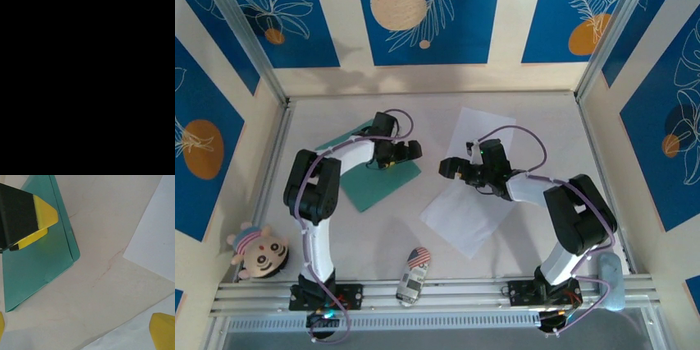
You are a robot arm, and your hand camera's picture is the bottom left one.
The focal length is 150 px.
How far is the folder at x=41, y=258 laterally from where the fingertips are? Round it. The lateral shift required before the jaws line up with the folder at x=41, y=258 is 7 centimeters to the left.
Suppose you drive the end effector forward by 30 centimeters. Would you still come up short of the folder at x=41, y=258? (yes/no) no
